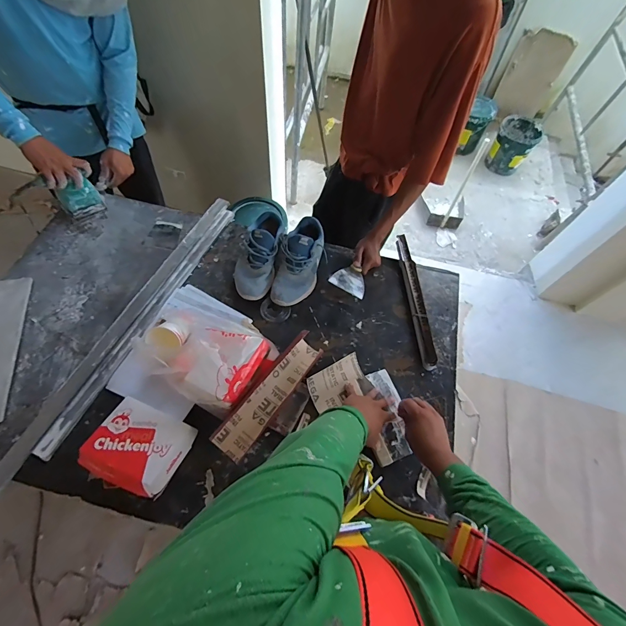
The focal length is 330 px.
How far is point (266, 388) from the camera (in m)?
0.716
